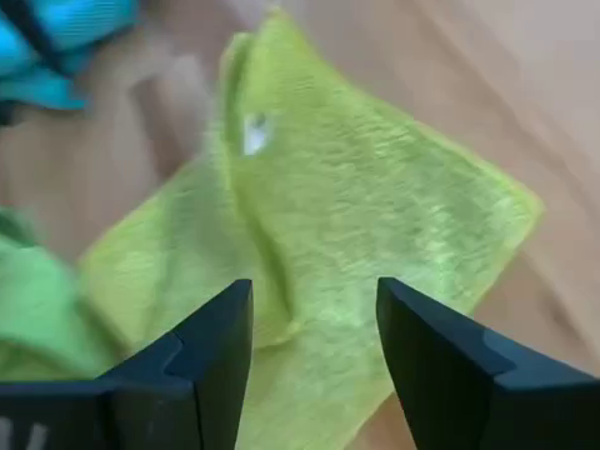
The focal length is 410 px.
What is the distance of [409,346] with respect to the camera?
0.280 ft

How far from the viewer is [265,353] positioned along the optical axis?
16.8 cm

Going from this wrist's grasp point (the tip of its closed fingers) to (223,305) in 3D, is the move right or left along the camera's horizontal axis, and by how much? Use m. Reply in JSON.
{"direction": "left", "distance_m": 0.022}

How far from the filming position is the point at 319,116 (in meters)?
0.18

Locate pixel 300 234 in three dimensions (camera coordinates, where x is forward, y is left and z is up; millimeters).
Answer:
(173, 0, -4)

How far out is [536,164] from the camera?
16.7 cm

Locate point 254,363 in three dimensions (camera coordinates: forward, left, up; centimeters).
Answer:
(16.9, 1.9, -5.8)

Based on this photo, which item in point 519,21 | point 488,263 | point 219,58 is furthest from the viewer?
point 219,58

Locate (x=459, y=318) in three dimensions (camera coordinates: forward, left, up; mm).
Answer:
(82, -32, -19)

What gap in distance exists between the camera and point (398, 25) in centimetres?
20.1

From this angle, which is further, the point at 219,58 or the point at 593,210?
the point at 219,58

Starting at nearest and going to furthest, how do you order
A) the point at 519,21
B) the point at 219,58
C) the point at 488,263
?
1. the point at 488,263
2. the point at 519,21
3. the point at 219,58

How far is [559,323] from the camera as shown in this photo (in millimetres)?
150

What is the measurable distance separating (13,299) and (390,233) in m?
0.17

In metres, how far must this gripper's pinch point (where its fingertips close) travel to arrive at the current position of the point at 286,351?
0.07

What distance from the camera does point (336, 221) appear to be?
17.2 centimetres

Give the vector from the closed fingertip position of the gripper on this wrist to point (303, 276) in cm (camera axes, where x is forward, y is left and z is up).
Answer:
(6.0, 0.4, -0.3)

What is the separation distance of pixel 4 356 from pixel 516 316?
22.6 centimetres

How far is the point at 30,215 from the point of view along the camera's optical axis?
8.73 inches

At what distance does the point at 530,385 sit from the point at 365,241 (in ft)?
0.37

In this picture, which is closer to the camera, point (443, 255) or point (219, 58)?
point (443, 255)

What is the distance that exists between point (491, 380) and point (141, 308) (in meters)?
0.15

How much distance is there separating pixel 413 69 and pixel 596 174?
0.09 m

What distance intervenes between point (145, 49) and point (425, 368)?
0.24 metres

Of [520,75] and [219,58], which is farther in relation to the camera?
[219,58]

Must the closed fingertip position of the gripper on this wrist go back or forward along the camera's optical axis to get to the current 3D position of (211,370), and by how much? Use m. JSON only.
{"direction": "back", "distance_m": 0.046}

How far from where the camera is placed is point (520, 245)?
0.16 meters
